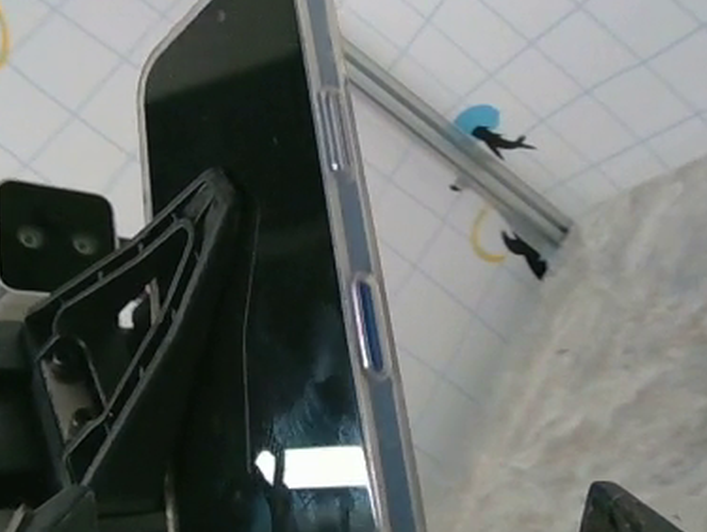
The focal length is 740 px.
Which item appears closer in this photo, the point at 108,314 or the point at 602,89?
the point at 108,314

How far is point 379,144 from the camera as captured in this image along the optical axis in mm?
890

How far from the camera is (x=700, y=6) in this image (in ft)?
1.982

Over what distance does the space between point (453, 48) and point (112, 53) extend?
371mm

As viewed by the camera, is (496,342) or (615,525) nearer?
(615,525)

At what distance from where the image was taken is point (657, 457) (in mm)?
494

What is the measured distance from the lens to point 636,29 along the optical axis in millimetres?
653

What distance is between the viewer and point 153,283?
19.2cm

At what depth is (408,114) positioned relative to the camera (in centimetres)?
88.5

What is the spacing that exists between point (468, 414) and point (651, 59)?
1.390 feet

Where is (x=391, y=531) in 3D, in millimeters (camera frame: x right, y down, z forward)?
(6, 46, 128)

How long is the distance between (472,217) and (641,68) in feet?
0.951

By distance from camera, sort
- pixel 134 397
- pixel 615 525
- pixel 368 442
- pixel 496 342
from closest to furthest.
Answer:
pixel 615 525 → pixel 368 442 → pixel 134 397 → pixel 496 342

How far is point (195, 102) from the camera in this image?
18.9 cm

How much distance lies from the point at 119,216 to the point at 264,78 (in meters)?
0.639

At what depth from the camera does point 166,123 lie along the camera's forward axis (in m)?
0.199

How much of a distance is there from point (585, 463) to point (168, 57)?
467mm

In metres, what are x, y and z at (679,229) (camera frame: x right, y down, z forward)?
(0.288, -0.033, 0.662)

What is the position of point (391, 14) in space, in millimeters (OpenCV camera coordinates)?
(40, -273, 799)

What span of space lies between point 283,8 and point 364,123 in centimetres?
73.4

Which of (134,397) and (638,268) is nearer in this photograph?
(134,397)

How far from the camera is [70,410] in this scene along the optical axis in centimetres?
18.3

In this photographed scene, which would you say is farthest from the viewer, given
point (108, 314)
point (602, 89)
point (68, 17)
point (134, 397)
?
point (68, 17)
